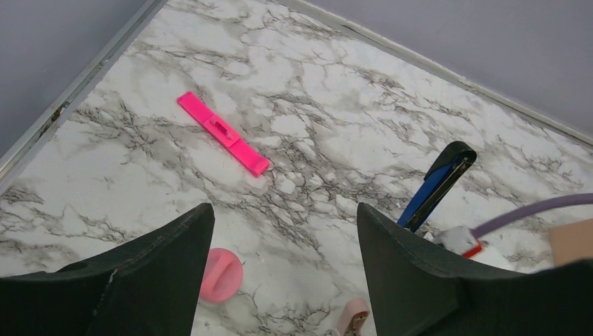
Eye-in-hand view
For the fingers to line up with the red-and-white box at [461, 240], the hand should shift 12.9 centimeters right.
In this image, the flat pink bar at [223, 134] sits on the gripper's left.
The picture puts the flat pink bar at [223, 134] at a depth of 41.3 centimeters.
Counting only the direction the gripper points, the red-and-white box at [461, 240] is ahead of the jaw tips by 2.3 centimeters.
